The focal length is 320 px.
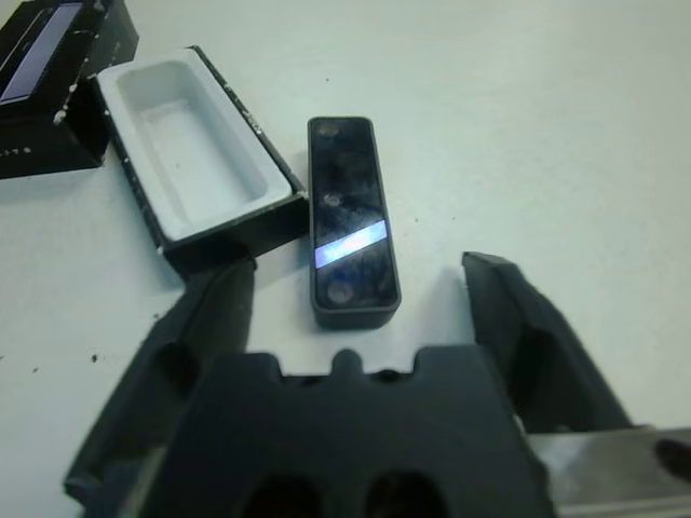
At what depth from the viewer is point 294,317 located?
0.11 m

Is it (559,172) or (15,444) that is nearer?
(15,444)

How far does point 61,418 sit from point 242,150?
0.337ft

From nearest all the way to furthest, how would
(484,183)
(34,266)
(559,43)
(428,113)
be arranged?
(34,266)
(484,183)
(428,113)
(559,43)

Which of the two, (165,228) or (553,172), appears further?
(553,172)

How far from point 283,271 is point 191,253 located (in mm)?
31

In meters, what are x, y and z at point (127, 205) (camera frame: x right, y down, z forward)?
(-0.092, -0.029, 0.129)

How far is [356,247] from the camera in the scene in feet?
0.35

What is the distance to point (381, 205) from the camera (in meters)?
0.11

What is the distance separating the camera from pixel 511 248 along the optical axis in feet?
0.43

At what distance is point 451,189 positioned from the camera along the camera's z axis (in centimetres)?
14.5

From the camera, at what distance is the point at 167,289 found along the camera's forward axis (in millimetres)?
113

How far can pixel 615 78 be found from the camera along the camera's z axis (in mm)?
198

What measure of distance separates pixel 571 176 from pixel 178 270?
0.570ft

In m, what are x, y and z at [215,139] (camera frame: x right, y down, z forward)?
(-0.061, -0.060, 0.139)

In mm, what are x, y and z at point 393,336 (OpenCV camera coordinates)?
(13, 20, 110)

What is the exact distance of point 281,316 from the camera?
0.364 feet

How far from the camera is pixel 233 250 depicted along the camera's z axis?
4.37 inches

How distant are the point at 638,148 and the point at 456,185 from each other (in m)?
0.11

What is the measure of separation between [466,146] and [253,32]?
154 mm

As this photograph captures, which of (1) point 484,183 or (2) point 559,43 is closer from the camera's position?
(1) point 484,183

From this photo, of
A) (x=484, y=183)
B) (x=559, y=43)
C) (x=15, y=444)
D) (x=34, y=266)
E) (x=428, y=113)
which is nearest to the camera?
(x=15, y=444)

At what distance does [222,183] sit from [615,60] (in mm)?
264
